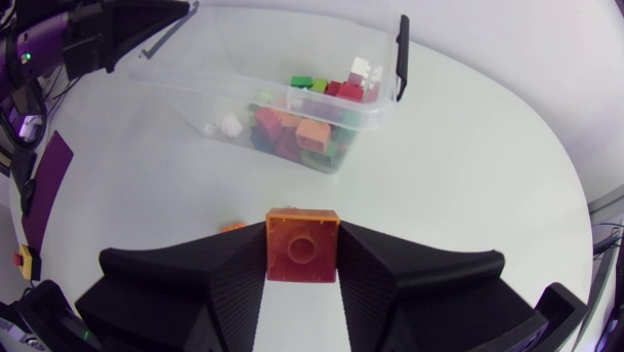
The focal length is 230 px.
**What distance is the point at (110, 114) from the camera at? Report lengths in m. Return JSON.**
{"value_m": 0.374}

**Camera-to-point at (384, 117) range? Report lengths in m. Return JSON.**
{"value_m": 0.150}

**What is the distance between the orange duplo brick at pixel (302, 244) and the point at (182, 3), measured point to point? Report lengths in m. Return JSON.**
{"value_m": 0.265}

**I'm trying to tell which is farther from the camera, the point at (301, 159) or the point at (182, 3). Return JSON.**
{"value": "point at (301, 159)"}

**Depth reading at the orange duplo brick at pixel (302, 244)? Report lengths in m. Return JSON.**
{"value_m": 0.093}

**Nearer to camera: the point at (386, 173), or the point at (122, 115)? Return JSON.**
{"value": "point at (386, 173)"}

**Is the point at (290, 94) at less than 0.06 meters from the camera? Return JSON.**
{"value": false}

